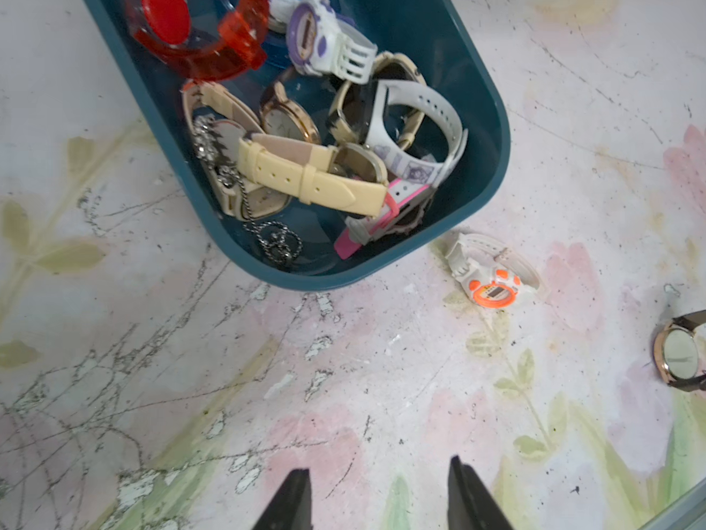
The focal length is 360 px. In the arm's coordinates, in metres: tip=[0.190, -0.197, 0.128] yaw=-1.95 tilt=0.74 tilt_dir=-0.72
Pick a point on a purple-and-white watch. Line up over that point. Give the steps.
Purple-and-white watch: pixel (329, 47)
Going straight down, the gripper lands at: (320, 424)
Gap right in the picture ≈ -0.010 m (as if seen from straight overhead; perspective puts the point's pixel right of the landing spot)
Gap up in the picture ≈ 0.171 m
Picture right, in the arm's axes = (cos(yaw), sin(yaw)) = (cos(-1.95), sin(-1.95)) = (-0.370, -0.929)
Picture up, in the arm's axes = (-sin(yaw), cos(yaw)) = (0.929, -0.370)
Move = gap right × picture right + gap up × picture up = -0.010 × (-0.370, -0.929) + 0.171 × (0.929, -0.370) = (0.163, -0.054) m
New position = tip + move = (0.190, -0.197) + (0.163, -0.054) = (0.353, -0.251) m
Distance to move = √(0.163² + (-0.054)²) = 0.172 m
Lined up already (within 0.02 m)? 0.172 ≥ 0.02, so no
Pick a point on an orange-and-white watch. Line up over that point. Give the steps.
Orange-and-white watch: pixel (493, 273)
Going straight down, the gripper lands at: (320, 424)
Gap right in the picture ≈ 0.099 m
Gap up in the picture ≈ 0.081 m
Picture right, in the arm's axes = (cos(yaw), sin(yaw)) = (cos(-1.95), sin(-1.95)) = (-0.370, -0.929)
Picture up, in the arm's axes = (-sin(yaw), cos(yaw)) = (0.929, -0.370)
Move = gap right × picture right + gap up × picture up = 0.099 × (-0.370, -0.929) + 0.081 × (0.929, -0.370) = (0.039, -0.122) m
New position = tip + move = (0.190, -0.197) + (0.039, -0.122) = (0.229, -0.319) m
Distance to move = √(0.039² + (-0.122)²) = 0.128 m
Lined up already (within 0.02 m)? 0.128 ≥ 0.02, so no
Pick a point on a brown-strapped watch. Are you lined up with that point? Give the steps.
Brown-strapped watch: pixel (675, 353)
Going straight down, the gripper lands at: (320, 424)
Gap right in the picture ≈ 0.278 m
Gap up in the picture ≈ 0.039 m
Picture right, in the arm's axes = (cos(yaw), sin(yaw)) = (cos(-1.95), sin(-1.95)) = (-0.370, -0.929)
Picture up, in the arm's axes = (-sin(yaw), cos(yaw)) = (0.929, -0.370)
Move = gap right × picture right + gap up × picture up = 0.278 × (-0.370, -0.929) + 0.039 × (0.929, -0.370) = (-0.067, -0.273) m
New position = tip + move = (0.190, -0.197) + (-0.067, -0.273) = (0.123, -0.470) m
Distance to move = √((-0.067)² + (-0.273)²) = 0.281 m
Lined up (within 0.02 m)? 0.281 ≥ 0.02, so no
